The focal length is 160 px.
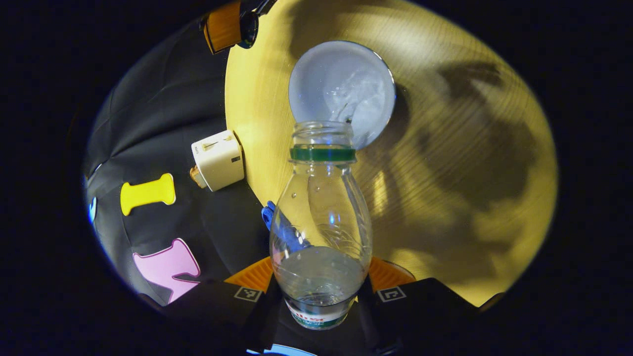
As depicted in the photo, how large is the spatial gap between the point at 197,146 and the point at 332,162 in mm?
445

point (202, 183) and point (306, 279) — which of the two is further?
point (202, 183)

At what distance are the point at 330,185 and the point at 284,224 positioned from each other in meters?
0.034

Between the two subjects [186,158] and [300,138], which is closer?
[300,138]

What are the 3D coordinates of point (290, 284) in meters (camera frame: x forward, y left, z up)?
(0.073, 0.016, -0.069)

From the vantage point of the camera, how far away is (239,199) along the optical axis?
0.497 m

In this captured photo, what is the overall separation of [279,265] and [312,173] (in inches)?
2.52

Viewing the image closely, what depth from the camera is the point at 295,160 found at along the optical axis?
0.084m

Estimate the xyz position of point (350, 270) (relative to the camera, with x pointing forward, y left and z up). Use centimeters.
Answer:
(7.3, -1.8, -5.6)

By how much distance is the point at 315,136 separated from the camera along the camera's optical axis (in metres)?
0.082

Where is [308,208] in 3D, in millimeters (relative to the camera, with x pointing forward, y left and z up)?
(77, 5, -15)

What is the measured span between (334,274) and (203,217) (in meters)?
0.506

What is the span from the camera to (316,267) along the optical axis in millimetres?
72

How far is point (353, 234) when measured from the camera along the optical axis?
0.253ft

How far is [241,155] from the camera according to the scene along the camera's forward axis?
45.2cm

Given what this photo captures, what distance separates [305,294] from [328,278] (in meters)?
0.018

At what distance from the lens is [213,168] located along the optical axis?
0.412 m

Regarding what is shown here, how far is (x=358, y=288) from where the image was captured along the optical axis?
0.073 metres

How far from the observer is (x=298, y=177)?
0.083m
